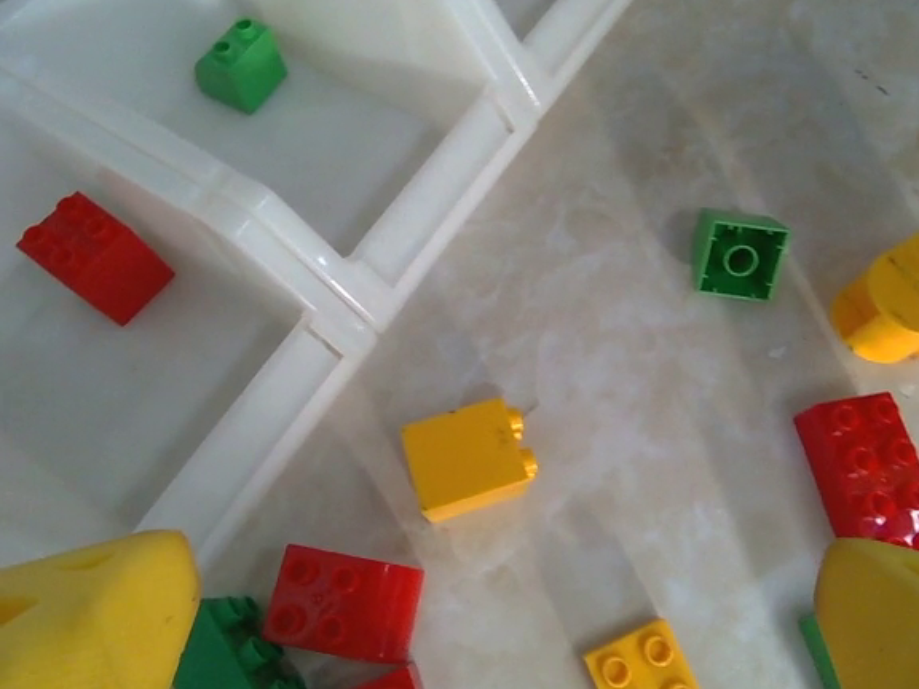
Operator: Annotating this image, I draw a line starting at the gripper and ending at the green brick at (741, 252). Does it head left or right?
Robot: Right
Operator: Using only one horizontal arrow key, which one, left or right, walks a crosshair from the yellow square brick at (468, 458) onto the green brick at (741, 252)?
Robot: Right
